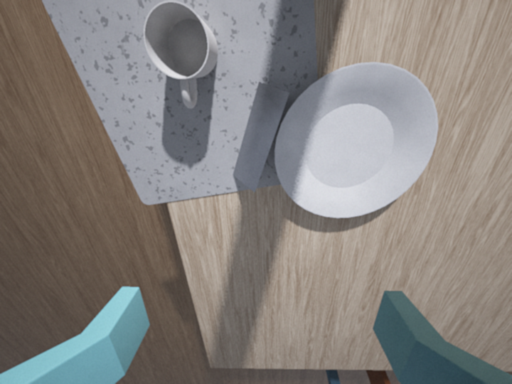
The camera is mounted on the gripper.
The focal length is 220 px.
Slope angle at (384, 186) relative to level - 22°
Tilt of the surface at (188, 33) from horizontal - 0°
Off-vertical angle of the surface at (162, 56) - 2°
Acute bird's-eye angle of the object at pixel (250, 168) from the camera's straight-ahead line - 14°
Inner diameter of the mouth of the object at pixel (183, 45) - 68 mm
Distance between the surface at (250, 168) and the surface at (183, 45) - 189 mm
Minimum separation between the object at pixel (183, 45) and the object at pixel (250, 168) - 63 mm
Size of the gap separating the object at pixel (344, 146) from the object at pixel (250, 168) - 6 mm
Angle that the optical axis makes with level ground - 62°
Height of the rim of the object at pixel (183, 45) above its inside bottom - 61 mm
